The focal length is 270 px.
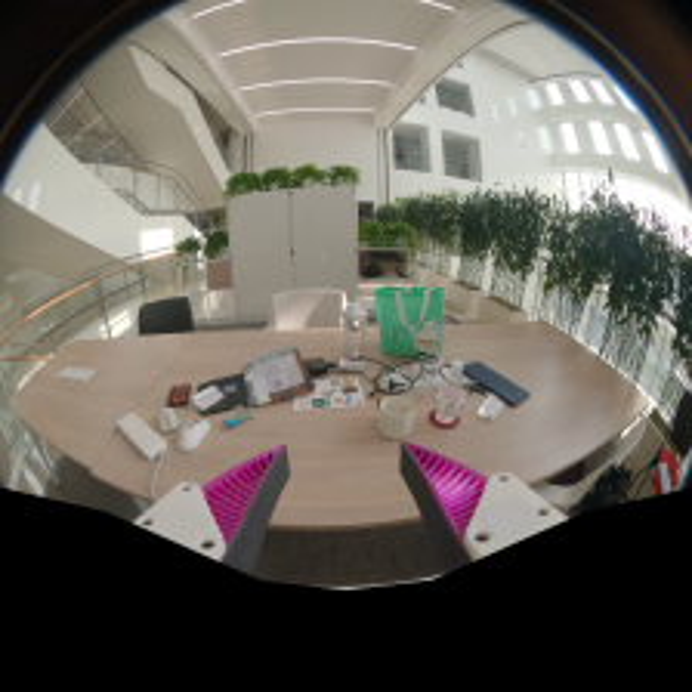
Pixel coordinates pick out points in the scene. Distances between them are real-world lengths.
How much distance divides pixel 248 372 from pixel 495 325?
1.26m

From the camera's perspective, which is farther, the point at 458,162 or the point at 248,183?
the point at 458,162

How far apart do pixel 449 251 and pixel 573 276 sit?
2298mm

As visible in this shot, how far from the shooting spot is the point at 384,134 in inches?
239.16

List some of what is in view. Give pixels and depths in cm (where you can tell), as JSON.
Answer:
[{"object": "laptop", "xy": [273, 375], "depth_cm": 85.7}, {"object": "pale cup-like vessel", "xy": [393, 415]}, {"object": "green bag", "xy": [409, 316], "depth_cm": 94.8}]

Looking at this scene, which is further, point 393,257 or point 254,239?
point 393,257

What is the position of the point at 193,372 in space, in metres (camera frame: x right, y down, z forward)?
(-0.589, 0.106, 0.905)

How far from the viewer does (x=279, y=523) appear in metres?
0.41

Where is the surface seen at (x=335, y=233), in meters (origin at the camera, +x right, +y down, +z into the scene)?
(-0.147, -1.305, 2.983)

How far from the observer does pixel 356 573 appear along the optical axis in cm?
85.7

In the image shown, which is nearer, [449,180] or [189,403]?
[189,403]

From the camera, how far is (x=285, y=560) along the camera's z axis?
90.5 cm

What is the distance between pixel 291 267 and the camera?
3078 mm

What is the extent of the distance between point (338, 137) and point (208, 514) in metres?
8.85

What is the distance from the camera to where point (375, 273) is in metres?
3.68

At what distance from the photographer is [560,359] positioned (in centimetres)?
95.8

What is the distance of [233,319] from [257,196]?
5.103 feet

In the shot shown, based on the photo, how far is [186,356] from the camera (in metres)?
1.02
